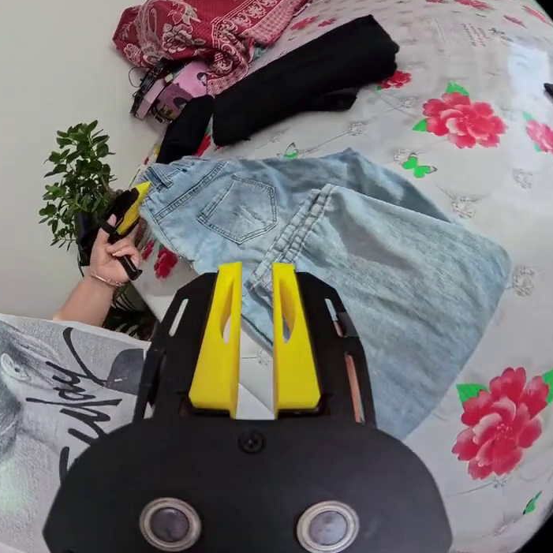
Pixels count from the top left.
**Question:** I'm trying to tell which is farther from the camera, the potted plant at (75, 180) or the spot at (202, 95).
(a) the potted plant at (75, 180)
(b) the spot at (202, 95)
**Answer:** (b)

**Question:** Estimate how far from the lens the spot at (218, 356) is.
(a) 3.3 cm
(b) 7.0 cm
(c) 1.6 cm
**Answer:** (b)

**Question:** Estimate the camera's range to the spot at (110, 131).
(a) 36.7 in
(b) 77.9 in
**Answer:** (a)

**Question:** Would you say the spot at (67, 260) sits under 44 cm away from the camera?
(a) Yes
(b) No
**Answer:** (b)

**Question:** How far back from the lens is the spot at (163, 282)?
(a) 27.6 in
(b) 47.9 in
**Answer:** (a)

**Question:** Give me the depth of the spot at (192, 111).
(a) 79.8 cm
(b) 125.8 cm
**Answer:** (a)

